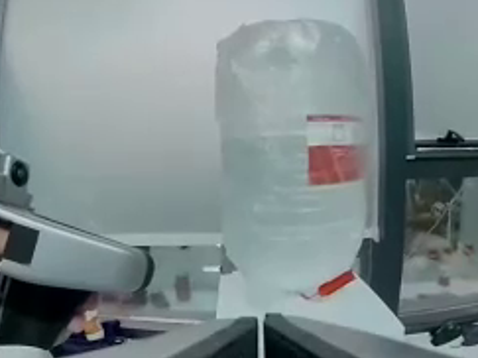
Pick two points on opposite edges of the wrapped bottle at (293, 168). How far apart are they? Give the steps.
Actual size ≈ 42.4 cm
Edges: (293, 20), (293, 294)
Size in pixels = 294 − 20 = 274 px
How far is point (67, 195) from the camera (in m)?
1.07
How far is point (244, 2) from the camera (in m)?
1.00
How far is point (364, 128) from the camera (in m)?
0.46
